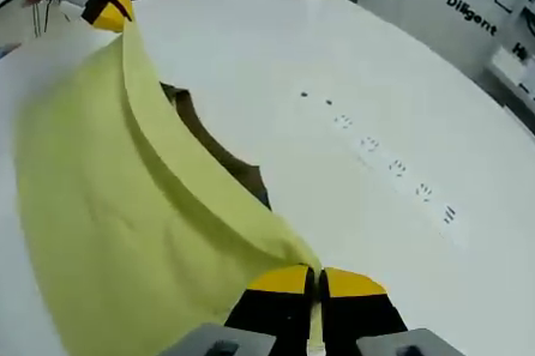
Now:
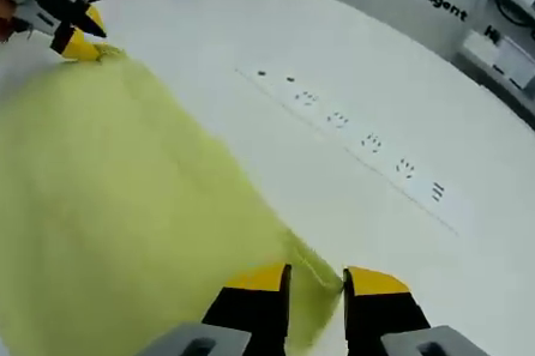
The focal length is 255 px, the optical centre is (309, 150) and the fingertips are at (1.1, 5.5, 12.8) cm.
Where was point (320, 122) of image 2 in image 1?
[354, 145]
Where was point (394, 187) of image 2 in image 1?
[410, 209]
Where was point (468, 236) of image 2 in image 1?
[471, 257]
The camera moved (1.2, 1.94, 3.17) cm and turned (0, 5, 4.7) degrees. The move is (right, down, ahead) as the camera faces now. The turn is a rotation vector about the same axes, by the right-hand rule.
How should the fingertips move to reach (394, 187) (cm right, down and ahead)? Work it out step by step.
Match in image 1: (410, 209)
Lens distortion: too large to triangulate
Estimated depth ~ 21.7 cm
Right of the camera ~ 7.5 cm
Down from the camera ~ 3.3 cm
Offset = (right, down, depth) - fingertips = (7.5, 3.3, 21.7) - (1.1, 5.5, 12.8) = (6.4, -2.2, 8.9) cm
Is that point where the fingertips would close? no
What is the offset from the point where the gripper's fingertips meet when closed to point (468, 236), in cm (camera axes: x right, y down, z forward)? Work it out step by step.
Match in image 1: (471, 257)
Lens distortion: too large to triangulate
Estimated depth ~ 20.2 cm
Right of the camera ~ 15.4 cm
Down from the camera ~ 8.4 cm
Offset = (right, down, depth) - fingertips = (15.4, 8.4, 20.2) - (1.1, 5.5, 12.8) = (14.3, 2.9, 7.4) cm
Is that point where the fingertips would close? no
